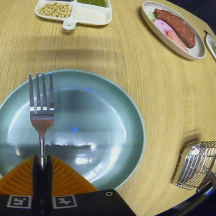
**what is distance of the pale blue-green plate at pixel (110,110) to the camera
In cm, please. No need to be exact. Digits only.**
21

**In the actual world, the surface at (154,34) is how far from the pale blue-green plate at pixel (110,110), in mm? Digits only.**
246

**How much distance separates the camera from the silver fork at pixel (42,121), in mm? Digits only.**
130

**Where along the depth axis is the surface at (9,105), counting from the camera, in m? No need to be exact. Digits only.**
0.15

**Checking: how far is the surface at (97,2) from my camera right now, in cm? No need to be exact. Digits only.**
26

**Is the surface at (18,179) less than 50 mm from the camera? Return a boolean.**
false

